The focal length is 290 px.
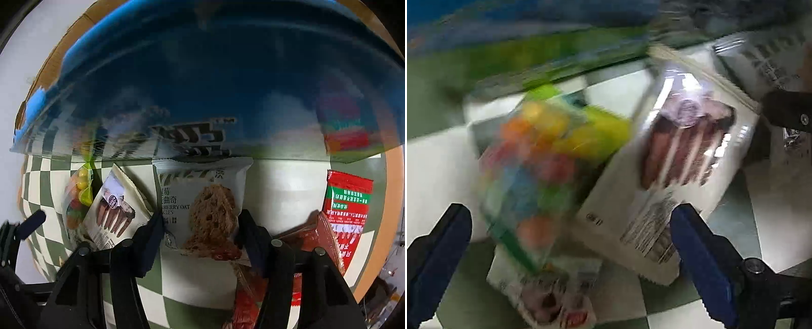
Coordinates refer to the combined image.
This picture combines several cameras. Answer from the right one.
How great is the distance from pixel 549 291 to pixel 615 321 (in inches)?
1.66

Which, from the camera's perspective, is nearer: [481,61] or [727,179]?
[481,61]

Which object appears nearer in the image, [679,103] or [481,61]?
[481,61]

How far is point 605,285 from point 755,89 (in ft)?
0.448

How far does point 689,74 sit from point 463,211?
12.6 centimetres

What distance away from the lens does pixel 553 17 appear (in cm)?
9.1

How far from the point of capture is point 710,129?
14.5cm

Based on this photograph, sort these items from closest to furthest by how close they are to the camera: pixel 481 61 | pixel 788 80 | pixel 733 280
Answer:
pixel 733 280, pixel 481 61, pixel 788 80

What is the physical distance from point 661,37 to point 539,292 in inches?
5.99

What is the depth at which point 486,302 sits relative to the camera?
0.156 metres

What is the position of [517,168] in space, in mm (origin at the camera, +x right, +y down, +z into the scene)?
(-47, 3, 143)

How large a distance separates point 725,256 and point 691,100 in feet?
0.286

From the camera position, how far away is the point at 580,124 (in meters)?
0.143

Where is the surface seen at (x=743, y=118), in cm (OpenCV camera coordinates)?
(7.5, -2.3, 14.6)

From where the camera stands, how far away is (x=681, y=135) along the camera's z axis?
0.473ft

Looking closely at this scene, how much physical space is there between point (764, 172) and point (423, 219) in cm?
20.7

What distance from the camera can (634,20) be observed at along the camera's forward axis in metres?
0.108

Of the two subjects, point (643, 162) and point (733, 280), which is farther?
point (643, 162)

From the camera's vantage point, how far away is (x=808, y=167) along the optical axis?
14.3cm

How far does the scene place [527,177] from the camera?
142 millimetres

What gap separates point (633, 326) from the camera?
0.150 meters

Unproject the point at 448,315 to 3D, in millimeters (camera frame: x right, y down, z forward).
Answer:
(-105, 110, 157)

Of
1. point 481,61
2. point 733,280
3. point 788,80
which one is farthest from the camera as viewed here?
point 788,80
